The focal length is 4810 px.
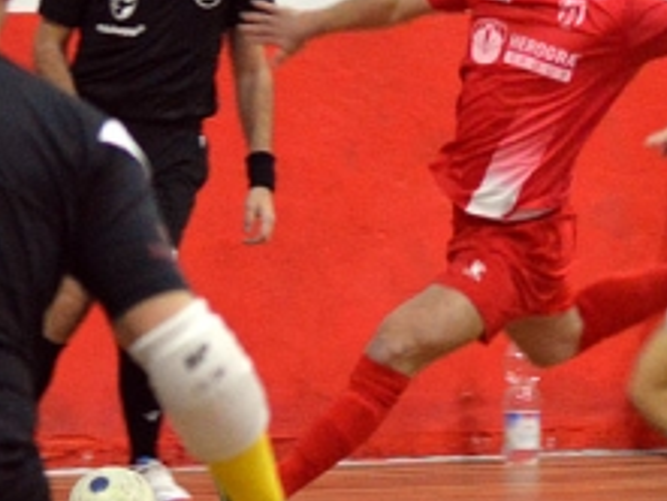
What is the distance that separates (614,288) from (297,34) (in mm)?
1149

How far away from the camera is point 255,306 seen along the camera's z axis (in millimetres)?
17012

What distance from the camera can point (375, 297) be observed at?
17.3 meters

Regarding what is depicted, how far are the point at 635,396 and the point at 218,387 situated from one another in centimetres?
544

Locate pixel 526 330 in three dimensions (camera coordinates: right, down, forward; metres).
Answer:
(0.52, 0.22, 13.03)

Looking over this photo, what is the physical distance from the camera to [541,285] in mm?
12792

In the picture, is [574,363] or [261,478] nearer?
[261,478]

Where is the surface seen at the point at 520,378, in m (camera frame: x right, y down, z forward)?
(0.69, 0.47, 17.64)

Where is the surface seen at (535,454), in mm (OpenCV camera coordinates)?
(739, 745, 17590)

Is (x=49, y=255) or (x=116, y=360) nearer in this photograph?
(x=49, y=255)

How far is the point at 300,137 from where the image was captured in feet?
56.0

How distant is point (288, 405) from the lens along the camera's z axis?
17073mm

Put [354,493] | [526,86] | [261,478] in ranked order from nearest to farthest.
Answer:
[261,478] < [526,86] < [354,493]

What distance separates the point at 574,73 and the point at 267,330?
4219 millimetres

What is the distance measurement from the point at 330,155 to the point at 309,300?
523mm

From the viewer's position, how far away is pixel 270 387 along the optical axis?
17003mm

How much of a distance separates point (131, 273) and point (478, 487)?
1027 cm

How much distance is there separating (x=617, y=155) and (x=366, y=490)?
7.52 ft

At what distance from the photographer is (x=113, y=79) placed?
14.5m

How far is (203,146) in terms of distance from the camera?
14.7 metres

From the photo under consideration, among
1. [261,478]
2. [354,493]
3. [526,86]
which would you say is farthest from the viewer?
[354,493]

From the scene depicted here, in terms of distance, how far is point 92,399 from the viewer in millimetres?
16652

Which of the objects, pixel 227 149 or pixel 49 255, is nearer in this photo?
pixel 49 255
